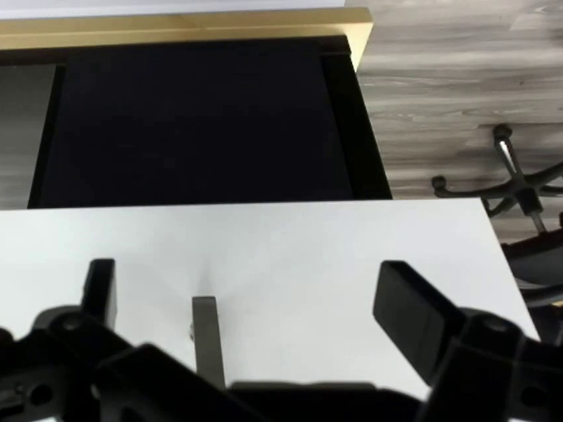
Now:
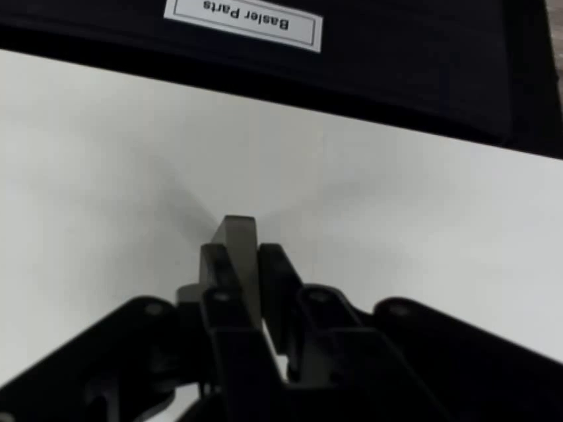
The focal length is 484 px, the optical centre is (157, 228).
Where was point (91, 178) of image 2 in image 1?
hidden
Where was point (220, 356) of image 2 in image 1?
on the gripper
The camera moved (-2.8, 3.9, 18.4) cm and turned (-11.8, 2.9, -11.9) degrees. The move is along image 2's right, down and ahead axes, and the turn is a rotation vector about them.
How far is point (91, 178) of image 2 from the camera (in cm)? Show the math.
In image 1: hidden, so can't triangulate
Estimated depth ≈ 20.5 cm
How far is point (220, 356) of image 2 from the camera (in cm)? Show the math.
In image 1: it moves with the camera, so can't triangulate
Estimated depth ≈ 9.5 cm
